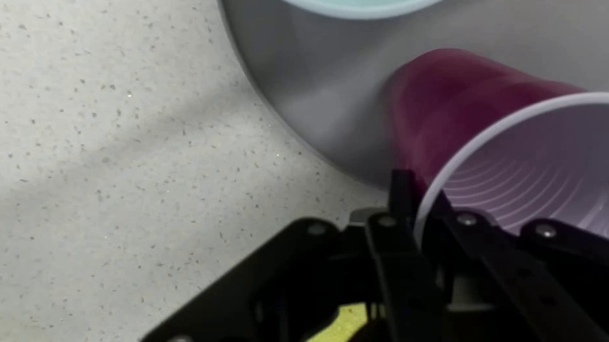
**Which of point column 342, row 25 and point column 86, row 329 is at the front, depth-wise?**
Point column 342, row 25

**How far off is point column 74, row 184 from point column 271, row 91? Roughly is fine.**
Around 13 cm

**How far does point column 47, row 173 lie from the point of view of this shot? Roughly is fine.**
Around 28 cm

